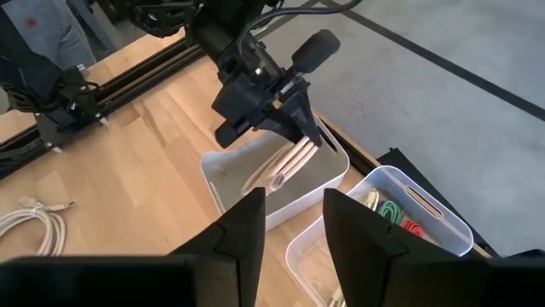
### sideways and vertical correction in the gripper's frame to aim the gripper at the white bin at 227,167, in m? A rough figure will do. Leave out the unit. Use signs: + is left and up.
[0.09, -0.14]

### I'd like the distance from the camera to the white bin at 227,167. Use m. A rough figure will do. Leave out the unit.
0.49

